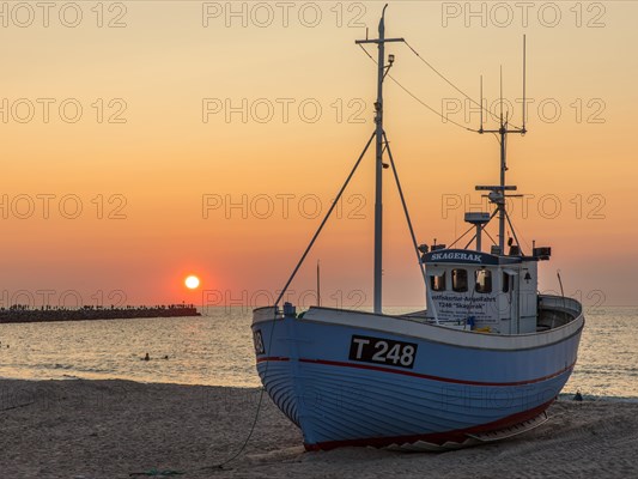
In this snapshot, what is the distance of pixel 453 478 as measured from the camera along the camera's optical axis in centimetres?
1906

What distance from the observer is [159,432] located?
28.7 metres

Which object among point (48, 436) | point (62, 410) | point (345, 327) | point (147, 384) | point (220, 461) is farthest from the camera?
point (147, 384)

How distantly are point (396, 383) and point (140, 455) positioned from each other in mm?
8453

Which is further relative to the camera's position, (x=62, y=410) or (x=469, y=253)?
(x=62, y=410)

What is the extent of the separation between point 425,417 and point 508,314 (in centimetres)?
693

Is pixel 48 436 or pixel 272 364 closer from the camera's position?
pixel 272 364

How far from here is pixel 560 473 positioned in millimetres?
19559

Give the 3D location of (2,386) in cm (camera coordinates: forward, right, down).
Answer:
(4185, -1447, 672)

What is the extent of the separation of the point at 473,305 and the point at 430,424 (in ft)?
19.4

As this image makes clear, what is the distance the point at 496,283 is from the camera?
2618 centimetres

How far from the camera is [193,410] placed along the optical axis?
3432cm

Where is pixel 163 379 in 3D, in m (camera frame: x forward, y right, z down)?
(67.69, -11.53, 10.33)

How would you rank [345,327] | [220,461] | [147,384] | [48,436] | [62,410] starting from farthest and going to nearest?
1. [147,384]
2. [62,410]
3. [48,436]
4. [220,461]
5. [345,327]

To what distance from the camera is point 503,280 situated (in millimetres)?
26512

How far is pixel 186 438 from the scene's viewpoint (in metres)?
27.5

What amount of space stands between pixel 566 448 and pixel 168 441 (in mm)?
11481

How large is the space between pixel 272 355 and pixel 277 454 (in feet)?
12.3

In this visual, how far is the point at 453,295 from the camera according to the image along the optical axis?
26.3m

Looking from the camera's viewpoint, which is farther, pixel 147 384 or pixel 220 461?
pixel 147 384

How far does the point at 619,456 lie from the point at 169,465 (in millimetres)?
11077

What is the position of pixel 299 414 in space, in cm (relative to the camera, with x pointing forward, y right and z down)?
(2113, -44, 406)

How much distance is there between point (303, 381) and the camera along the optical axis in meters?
20.5
